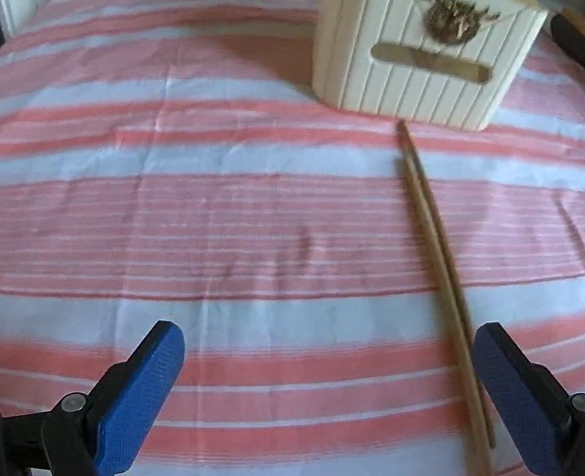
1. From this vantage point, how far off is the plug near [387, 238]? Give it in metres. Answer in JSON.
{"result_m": null}
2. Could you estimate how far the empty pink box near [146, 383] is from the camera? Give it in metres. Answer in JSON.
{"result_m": null}
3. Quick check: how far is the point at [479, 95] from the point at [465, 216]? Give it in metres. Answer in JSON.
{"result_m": 0.104}
